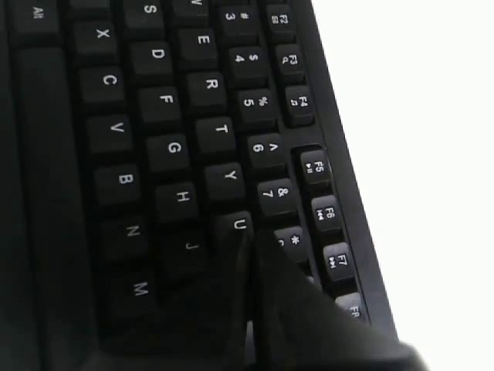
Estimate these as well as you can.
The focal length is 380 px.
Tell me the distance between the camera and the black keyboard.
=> 0.142 metres
